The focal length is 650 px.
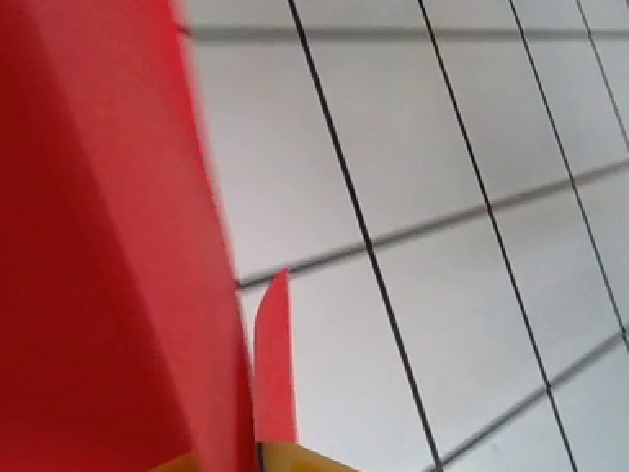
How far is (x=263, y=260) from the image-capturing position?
249 millimetres

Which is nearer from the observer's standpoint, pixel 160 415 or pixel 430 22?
pixel 160 415

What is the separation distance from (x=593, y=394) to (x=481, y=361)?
0.104m

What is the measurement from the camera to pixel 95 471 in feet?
0.548

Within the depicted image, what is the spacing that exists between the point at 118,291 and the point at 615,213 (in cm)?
39.1

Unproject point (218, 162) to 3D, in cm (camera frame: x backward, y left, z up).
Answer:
(-24.6, 3.7, 2.8)

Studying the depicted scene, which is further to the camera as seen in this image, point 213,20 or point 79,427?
point 213,20

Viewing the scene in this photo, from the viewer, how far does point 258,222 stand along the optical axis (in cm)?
25.2

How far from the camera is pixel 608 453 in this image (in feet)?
1.251

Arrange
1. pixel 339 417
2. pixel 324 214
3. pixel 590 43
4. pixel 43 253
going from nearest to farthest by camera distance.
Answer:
pixel 43 253 → pixel 339 417 → pixel 324 214 → pixel 590 43

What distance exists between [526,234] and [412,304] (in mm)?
114

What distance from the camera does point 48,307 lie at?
0.162 m

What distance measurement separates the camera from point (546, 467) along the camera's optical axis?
1.114 feet

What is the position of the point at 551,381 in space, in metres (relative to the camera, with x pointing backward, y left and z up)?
(-0.361, -0.126, -0.078)

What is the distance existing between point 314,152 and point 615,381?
0.821 feet

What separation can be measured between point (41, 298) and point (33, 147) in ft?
0.127

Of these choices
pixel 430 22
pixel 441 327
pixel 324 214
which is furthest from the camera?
pixel 430 22

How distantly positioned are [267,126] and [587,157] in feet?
0.898

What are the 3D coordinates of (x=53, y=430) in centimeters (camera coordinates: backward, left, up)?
(-16.4, 6.9, -5.2)

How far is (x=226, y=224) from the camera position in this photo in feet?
0.789

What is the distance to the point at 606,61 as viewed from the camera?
514 millimetres

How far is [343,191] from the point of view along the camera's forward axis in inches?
11.32

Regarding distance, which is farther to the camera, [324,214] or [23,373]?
[324,214]
